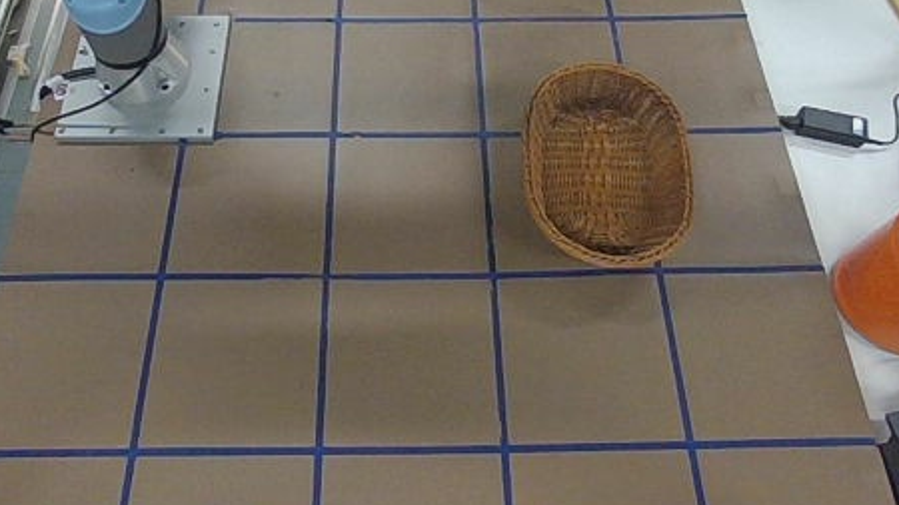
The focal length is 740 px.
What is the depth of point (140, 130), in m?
1.18
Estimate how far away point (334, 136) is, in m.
1.18
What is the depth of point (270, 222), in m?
1.11
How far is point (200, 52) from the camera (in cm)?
125.1
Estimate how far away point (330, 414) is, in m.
0.97
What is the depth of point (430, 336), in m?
1.02
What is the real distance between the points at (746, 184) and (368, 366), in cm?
63.6
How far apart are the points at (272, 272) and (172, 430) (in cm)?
24.5
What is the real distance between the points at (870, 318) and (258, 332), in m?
0.86
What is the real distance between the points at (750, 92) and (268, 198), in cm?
80.1
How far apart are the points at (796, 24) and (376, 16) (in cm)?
79.2
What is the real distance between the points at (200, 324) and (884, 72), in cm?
125.4
